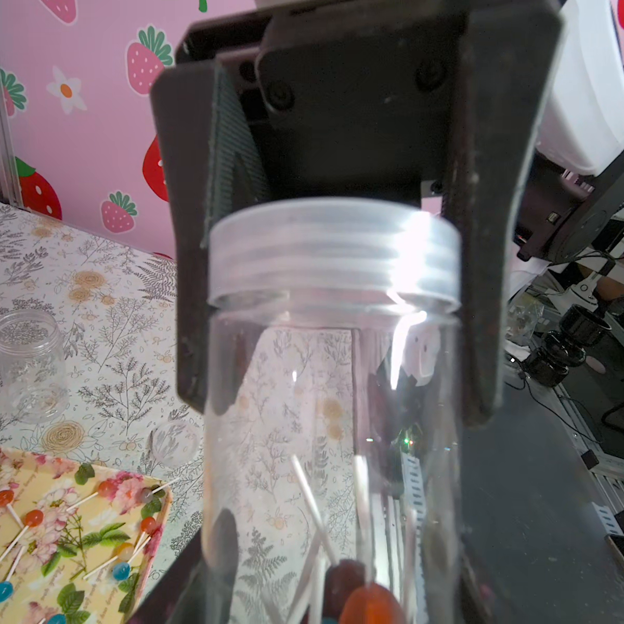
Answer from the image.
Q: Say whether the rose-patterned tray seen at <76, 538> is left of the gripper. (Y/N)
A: Y
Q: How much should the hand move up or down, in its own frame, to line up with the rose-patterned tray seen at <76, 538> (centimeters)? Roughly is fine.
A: down: 24
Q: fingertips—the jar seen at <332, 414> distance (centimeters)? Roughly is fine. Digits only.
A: 5
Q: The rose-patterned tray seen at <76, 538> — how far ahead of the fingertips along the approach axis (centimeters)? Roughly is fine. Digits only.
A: 15
